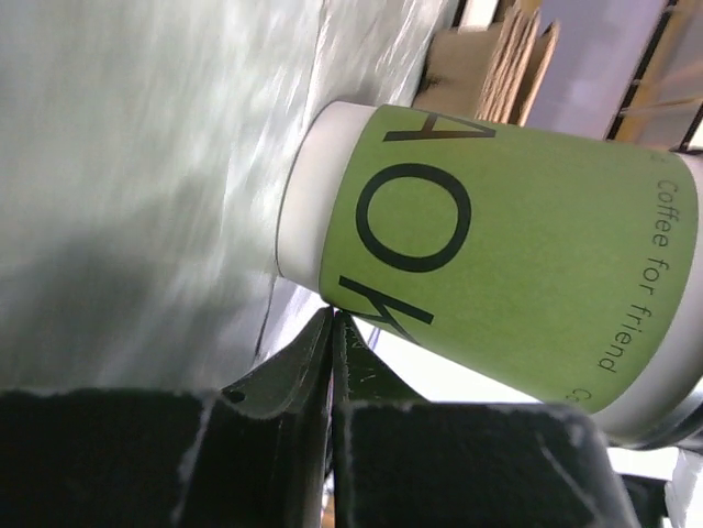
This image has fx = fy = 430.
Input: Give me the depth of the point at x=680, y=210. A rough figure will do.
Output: 0.09 meters from the camera.
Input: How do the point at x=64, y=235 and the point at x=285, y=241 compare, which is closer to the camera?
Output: The point at x=64, y=235 is closer to the camera.
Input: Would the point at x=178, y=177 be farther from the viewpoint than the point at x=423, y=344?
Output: No
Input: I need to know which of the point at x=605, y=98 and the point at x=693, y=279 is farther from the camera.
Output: The point at x=605, y=98 is farther.
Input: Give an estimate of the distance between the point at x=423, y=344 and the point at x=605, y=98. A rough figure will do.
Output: Somewhere around 0.67 meters.
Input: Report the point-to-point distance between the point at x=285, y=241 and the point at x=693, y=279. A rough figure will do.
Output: Just about 0.10 meters.
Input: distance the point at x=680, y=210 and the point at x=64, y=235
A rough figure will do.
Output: I get 0.12 meters.
